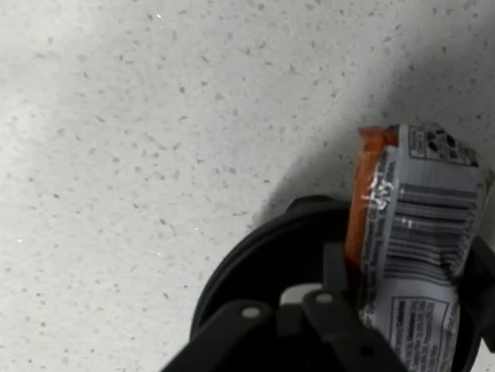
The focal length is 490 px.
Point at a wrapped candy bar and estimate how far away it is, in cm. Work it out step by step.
Location: (420, 230)
Opposite edges: (346, 238), (466, 258)
Size in pixels = √((466 - 346)² + (258 - 238)²) = 122 px
True size ≈ 3.7 cm
Distance from the camera = focal length · true size / size in pixels = 490 · 3.7 / 122 = 14.9 cm
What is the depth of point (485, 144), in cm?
24.6
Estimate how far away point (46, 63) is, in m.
0.200
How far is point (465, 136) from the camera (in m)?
0.243
